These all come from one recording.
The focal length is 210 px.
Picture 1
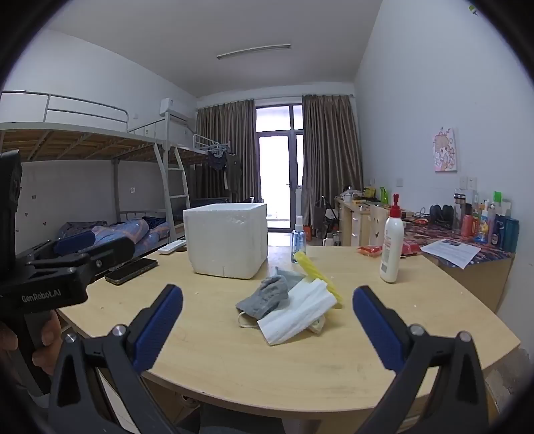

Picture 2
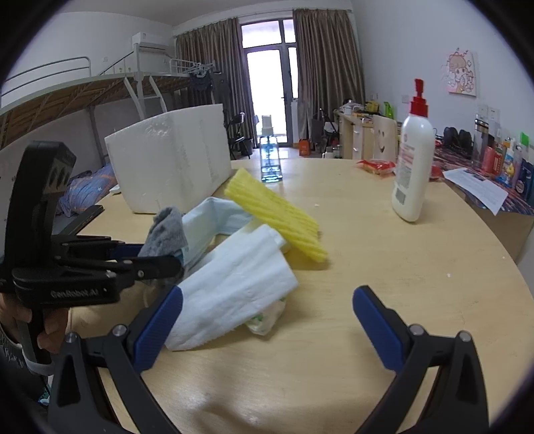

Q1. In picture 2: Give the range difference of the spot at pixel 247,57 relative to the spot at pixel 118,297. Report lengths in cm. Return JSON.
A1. {"value_cm": 263.2}

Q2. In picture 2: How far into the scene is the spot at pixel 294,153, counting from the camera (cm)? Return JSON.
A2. {"value_cm": 313.7}

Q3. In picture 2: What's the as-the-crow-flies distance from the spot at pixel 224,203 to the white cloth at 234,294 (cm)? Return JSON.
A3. {"value_cm": 12.5}

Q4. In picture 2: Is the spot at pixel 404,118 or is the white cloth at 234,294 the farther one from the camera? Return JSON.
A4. {"value": "spot at pixel 404,118"}

